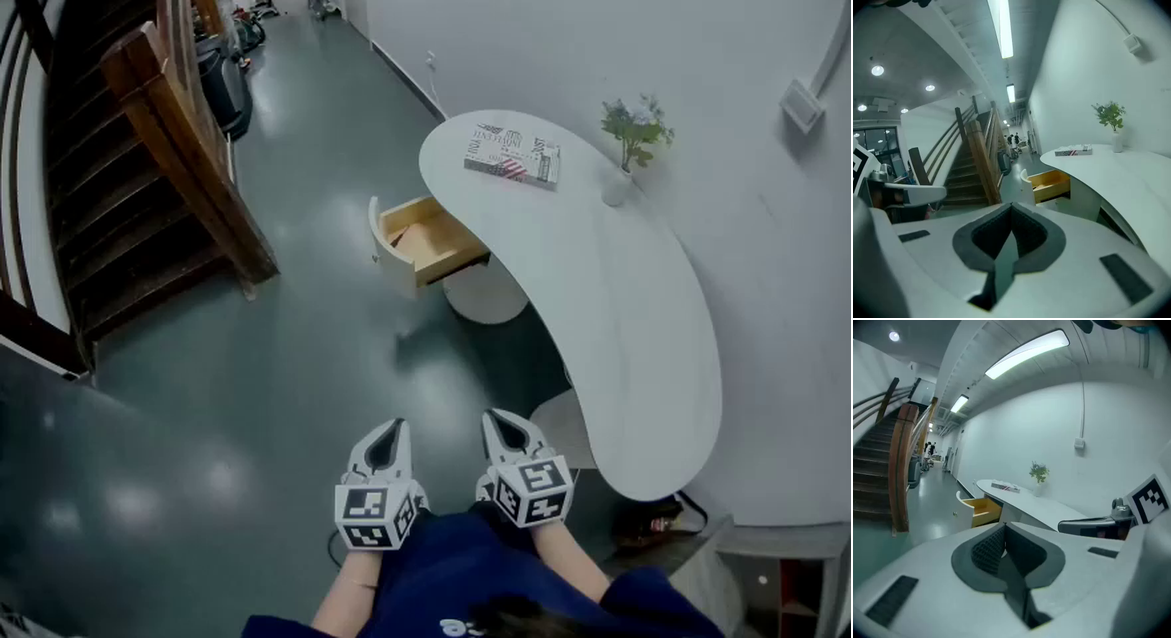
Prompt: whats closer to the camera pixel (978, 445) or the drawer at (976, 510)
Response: The drawer at (976, 510).

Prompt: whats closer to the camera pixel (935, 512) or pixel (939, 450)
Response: Pixel (935, 512).

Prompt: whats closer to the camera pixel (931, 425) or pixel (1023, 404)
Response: Pixel (1023, 404).

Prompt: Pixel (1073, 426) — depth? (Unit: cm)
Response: Approximately 79.3 cm.

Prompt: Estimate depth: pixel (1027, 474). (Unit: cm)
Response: Approximately 111.6 cm.

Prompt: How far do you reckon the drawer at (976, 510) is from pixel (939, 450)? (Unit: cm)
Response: Approximately 494.4 cm.

